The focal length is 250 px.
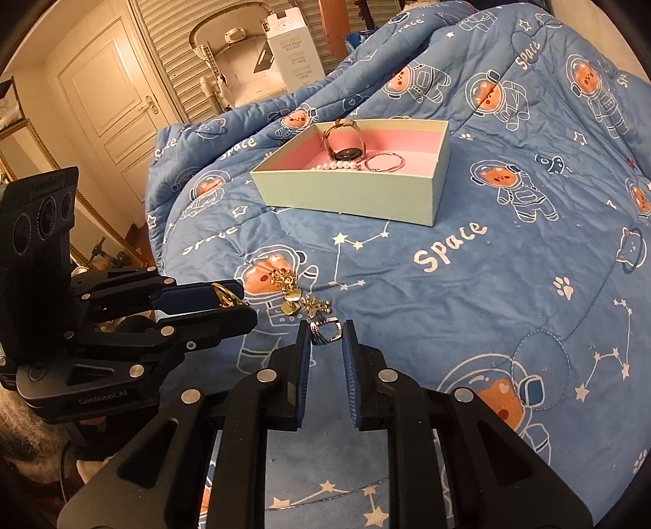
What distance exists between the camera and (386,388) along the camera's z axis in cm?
7.3

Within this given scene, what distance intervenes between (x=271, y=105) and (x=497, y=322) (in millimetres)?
467

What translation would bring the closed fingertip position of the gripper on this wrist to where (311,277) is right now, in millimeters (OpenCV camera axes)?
(-11, -25, 68)

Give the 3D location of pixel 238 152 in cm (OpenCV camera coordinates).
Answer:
(-15.2, -19.4, 39.2)

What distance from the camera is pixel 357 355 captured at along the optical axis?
0.299 ft

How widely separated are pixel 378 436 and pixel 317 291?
11.1 centimetres

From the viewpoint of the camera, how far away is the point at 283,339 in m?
0.165

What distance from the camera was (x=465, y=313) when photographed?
142mm

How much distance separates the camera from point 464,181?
226mm

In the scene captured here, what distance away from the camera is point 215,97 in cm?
104.1

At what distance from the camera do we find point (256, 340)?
0.166 metres

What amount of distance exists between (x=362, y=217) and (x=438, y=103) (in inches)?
9.95

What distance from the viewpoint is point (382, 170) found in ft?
0.898

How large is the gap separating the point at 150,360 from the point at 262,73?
1.518 metres

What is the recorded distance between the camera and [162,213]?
0.403 m

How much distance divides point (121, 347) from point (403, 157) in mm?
334

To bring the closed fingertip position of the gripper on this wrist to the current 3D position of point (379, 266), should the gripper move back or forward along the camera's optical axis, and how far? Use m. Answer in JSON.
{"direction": "forward", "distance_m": 0.058}

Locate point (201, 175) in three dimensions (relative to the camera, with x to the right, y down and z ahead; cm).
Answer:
(-20.7, -14.6, 36.6)

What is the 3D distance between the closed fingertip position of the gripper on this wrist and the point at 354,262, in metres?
0.080

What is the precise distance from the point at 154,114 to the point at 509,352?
2376 mm

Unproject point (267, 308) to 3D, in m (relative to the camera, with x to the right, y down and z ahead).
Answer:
(-0.044, 0.036, 0.187)

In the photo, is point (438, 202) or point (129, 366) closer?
point (129, 366)

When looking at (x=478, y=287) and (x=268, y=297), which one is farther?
(x=268, y=297)

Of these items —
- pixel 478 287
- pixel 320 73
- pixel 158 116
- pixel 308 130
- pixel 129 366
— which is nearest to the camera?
pixel 129 366

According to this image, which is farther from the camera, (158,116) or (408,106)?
(158,116)

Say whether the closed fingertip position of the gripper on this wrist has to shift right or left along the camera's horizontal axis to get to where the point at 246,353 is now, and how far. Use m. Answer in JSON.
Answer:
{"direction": "left", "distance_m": 0.055}

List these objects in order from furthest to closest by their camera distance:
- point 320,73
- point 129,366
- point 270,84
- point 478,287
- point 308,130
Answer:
point 270,84
point 320,73
point 308,130
point 478,287
point 129,366
